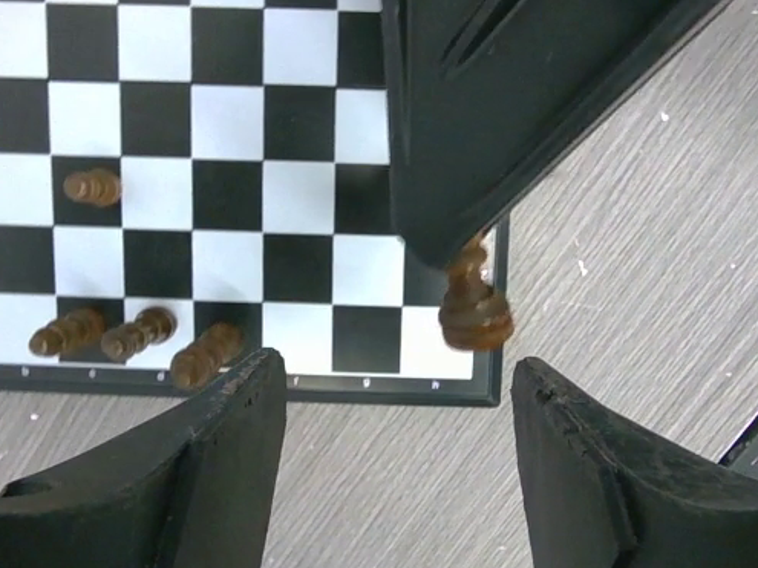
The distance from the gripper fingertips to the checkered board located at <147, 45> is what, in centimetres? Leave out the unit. 21.1
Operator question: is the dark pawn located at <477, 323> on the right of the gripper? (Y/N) Y
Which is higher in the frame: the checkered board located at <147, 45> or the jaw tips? the checkered board located at <147, 45>
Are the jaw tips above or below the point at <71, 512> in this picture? above
